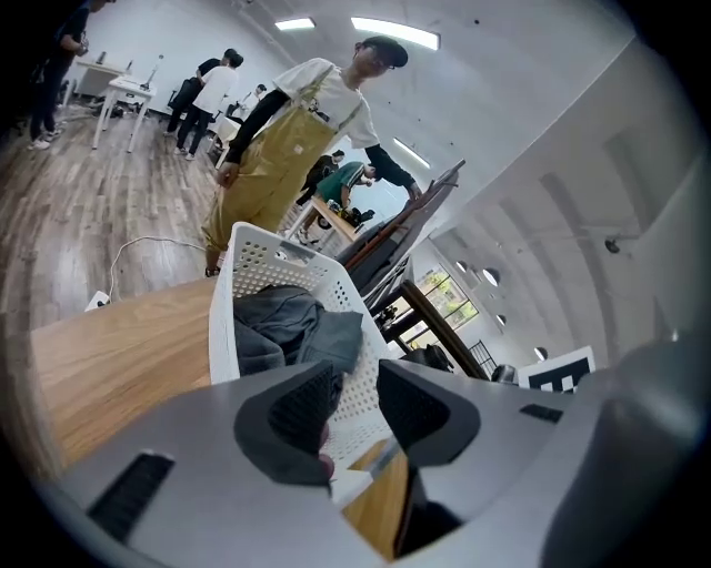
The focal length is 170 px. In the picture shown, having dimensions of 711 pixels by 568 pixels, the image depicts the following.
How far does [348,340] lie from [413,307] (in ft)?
1.830

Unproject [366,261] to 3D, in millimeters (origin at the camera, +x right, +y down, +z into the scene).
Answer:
(67, -129, 1036)

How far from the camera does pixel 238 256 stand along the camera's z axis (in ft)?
0.803

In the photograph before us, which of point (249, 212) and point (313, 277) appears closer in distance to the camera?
point (313, 277)

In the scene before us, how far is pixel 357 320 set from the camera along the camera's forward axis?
0.876 ft

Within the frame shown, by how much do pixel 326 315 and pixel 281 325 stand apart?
0.075 metres

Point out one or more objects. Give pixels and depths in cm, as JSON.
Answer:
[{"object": "basket", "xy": [239, 298], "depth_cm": 27.6}]

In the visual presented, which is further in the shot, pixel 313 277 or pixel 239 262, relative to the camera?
pixel 313 277

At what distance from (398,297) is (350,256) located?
1.446 ft

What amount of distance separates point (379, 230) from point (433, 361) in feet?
2.461

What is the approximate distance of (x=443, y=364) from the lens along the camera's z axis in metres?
0.491

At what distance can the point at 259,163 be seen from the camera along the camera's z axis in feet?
1.810

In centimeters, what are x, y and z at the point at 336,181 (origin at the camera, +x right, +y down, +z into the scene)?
(-22.9, -120.5, 182.2)

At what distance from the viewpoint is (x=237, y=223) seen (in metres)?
0.213

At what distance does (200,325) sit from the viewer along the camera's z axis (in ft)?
0.830

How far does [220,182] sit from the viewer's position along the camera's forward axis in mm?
532

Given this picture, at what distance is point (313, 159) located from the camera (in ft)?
2.222

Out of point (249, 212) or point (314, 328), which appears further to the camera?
point (249, 212)
